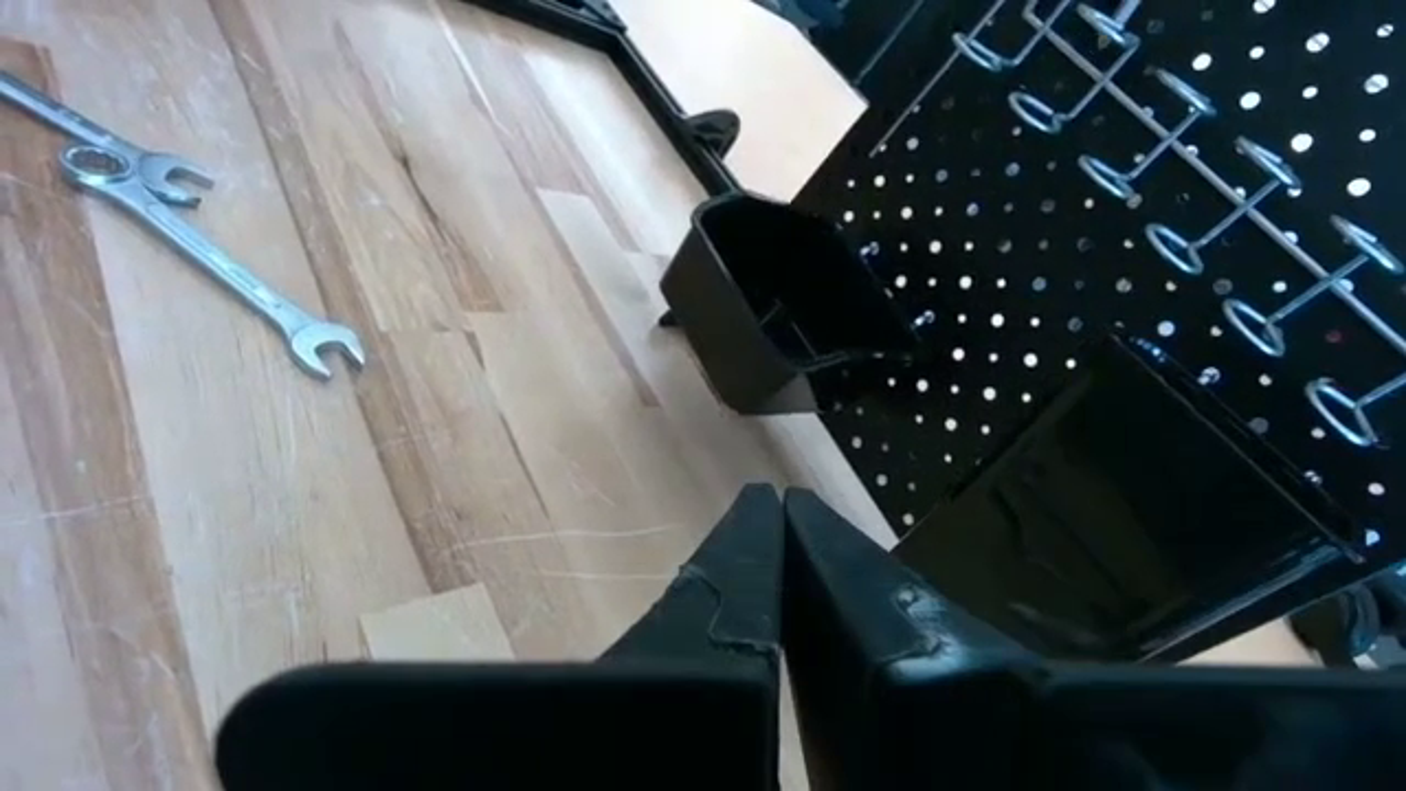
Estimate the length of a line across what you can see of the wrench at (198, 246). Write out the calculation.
Real size ≈ 12.1 cm
Endpoints: (71, 145), (323, 346)
Apparent size = √((323 - 71)² + (346 - 145)²) = 322 px
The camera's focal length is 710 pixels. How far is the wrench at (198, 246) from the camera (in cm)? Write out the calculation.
Distance from the camera = focal length · real size / apparent size = 710 · 12.1 / 322 = 26.7 cm
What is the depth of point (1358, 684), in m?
0.04
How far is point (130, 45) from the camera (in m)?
0.32
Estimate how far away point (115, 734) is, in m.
0.17
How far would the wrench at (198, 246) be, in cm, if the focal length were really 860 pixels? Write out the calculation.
Distance from the camera = focal length · real size / apparent size = 860 · 12.1 / 322 = 32.3 cm
